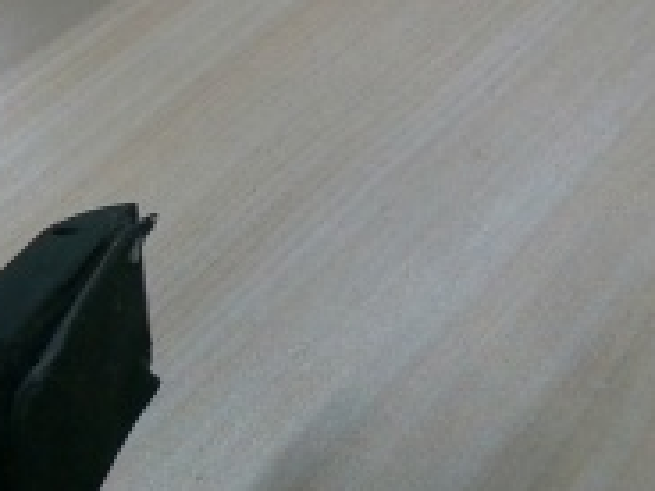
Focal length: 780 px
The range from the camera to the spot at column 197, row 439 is 0.14 meters.
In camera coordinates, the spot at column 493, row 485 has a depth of 0.12 meters.
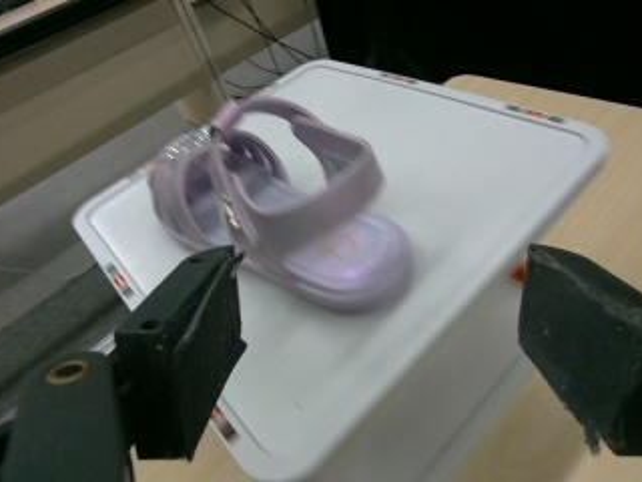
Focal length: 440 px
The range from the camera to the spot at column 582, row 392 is 0.08 meters.
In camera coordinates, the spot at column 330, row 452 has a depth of 0.16 meters.
